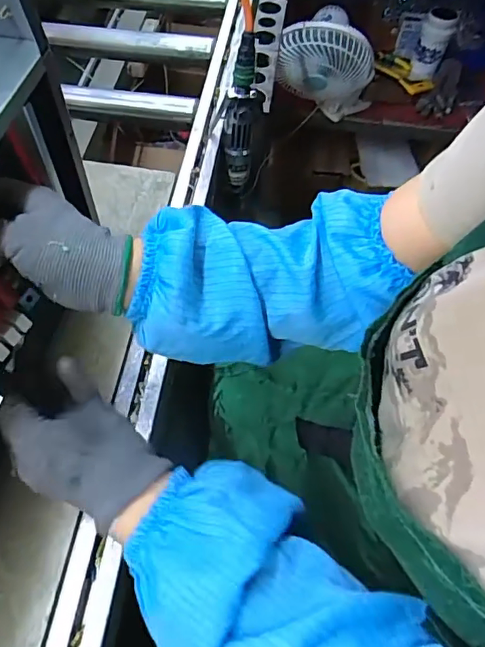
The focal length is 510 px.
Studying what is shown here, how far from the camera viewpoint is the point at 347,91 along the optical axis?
1030mm

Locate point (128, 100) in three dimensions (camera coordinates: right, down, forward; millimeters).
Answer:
(-163, -320, 663)

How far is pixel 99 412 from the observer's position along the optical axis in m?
0.397

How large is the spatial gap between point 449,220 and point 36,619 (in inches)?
15.95

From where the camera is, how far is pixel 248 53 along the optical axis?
1.763ft

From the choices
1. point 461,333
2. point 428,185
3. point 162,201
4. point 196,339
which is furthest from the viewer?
point 162,201

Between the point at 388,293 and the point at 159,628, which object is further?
the point at 388,293

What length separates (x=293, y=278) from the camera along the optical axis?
359 mm

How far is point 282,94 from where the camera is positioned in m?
1.125

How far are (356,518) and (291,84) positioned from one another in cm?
84.6

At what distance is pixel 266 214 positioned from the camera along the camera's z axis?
138.0 cm

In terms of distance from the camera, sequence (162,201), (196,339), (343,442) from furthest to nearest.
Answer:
(162,201) → (343,442) → (196,339)

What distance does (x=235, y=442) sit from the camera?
1.846ft

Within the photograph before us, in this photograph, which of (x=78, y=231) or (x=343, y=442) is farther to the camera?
(x=343, y=442)

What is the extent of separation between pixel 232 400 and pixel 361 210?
0.304 metres

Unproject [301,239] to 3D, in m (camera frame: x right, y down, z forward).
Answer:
(0.041, -0.064, 0.366)

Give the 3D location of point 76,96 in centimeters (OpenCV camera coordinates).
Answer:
(-24.1, -33.0, 66.2)

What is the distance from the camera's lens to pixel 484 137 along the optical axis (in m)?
0.285

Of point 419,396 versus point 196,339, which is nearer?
point 419,396

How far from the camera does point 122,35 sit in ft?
2.347

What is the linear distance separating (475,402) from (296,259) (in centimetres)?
14.1

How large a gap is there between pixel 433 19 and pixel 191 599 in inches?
47.21

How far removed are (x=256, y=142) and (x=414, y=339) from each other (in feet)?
3.388
